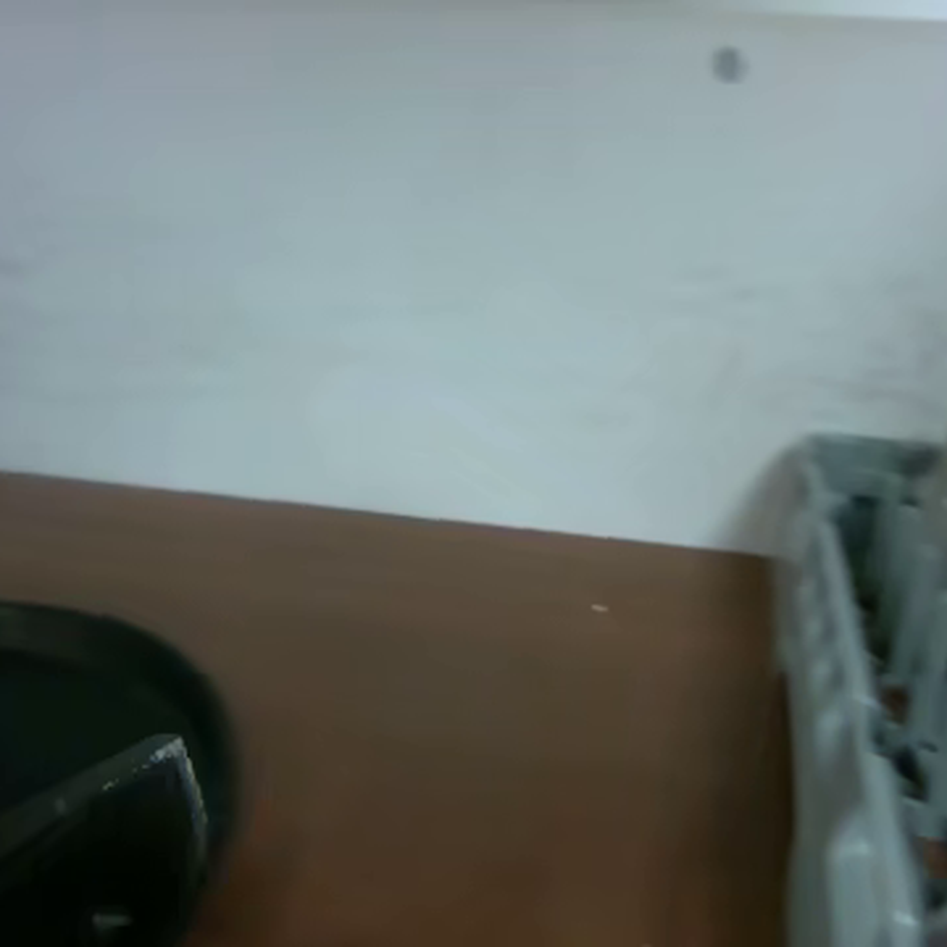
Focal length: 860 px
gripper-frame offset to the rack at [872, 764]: Right: 8 centimeters, then down: 12 centimeters, then forward: 13 centimeters.
